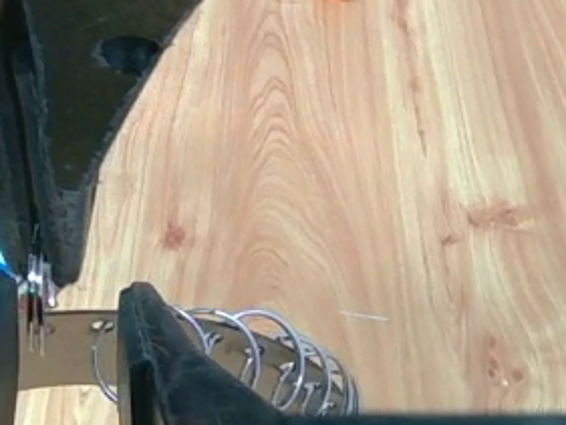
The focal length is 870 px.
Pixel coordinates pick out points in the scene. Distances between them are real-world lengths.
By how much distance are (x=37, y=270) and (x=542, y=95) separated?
1.457 ft

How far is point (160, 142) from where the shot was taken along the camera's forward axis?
50.6 cm

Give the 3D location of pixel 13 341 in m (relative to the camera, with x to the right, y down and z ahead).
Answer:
(-0.047, 0.023, 0.147)

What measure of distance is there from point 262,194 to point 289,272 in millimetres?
53

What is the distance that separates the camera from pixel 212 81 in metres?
0.54

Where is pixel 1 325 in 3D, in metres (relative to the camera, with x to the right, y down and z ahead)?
(-0.044, 0.018, 0.131)

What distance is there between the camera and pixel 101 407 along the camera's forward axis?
1.315ft

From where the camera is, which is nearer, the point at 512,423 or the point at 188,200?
the point at 512,423

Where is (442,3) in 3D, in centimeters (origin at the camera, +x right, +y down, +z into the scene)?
(10.0, -13.8, 59.6)

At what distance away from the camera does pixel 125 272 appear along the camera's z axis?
449 mm

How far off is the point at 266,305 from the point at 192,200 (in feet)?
0.25

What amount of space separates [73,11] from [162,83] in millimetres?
452

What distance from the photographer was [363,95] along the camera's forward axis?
0.54 metres

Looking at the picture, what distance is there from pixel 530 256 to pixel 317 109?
14.4cm

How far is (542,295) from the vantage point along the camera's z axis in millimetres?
460

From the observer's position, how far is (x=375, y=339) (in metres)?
0.44

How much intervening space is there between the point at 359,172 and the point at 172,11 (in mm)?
411

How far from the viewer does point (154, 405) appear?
8.8 cm

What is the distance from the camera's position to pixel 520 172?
509 mm
